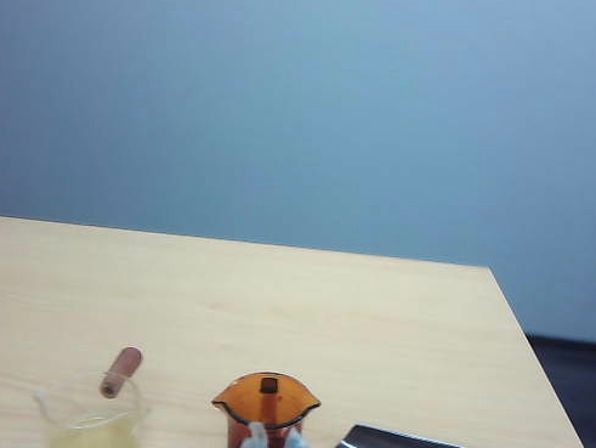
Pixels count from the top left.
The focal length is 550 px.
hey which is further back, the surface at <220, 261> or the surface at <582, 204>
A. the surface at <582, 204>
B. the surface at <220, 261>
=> A
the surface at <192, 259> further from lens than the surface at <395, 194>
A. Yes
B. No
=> B
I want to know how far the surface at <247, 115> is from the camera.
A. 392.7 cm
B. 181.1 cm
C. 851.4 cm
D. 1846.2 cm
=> B
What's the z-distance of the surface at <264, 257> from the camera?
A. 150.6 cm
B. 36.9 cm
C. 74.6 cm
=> C
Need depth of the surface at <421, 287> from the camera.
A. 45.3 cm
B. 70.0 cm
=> B
